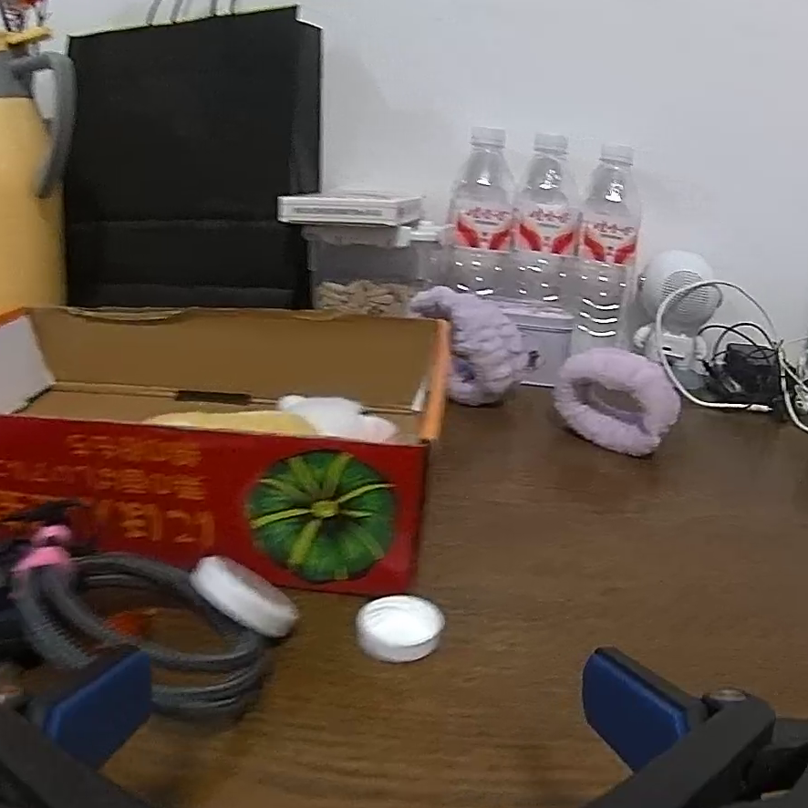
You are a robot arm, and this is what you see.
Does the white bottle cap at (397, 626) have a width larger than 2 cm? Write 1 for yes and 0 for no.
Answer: 1
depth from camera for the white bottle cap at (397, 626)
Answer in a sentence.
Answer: From the viewpoint of this photo, the white bottle cap at (397, 626) is 25.0 cm away.
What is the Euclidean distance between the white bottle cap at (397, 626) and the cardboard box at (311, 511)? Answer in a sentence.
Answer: The white bottle cap at (397, 626) and the cardboard box at (311, 511) sit about 5.5 cm from each other.
